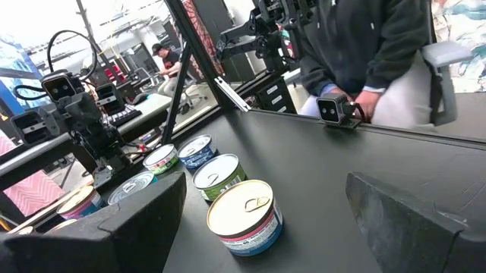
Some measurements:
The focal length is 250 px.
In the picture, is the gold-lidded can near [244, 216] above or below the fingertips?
below
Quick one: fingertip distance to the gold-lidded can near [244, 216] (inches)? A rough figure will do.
about 7 inches
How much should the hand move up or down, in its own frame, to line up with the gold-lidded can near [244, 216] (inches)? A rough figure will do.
down: 5 inches
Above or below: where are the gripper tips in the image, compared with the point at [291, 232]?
above
